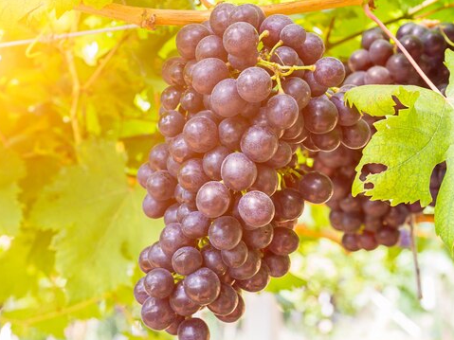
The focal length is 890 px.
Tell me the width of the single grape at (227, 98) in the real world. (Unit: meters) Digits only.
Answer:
0.019
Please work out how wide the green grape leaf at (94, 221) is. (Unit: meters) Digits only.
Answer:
0.120
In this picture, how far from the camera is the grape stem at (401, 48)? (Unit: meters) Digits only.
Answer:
0.485
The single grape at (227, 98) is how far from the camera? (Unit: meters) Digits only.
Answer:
0.445
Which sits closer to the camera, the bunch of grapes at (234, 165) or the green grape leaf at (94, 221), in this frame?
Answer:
bunch of grapes
